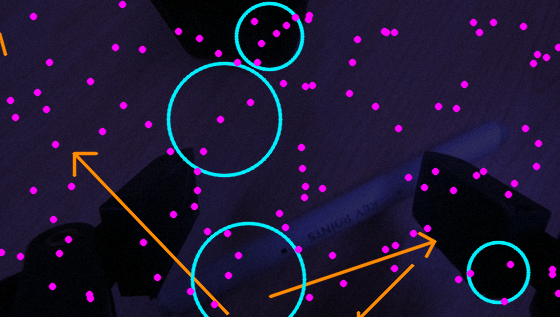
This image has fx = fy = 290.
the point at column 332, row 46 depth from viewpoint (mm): 144
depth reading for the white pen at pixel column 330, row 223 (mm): 105
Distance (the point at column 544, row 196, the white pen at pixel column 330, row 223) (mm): 88
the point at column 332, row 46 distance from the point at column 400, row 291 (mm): 114
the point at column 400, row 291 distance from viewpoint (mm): 106
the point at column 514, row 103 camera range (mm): 128
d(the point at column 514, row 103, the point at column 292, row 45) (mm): 104
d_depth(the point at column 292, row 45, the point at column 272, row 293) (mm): 25
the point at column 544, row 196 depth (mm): 114
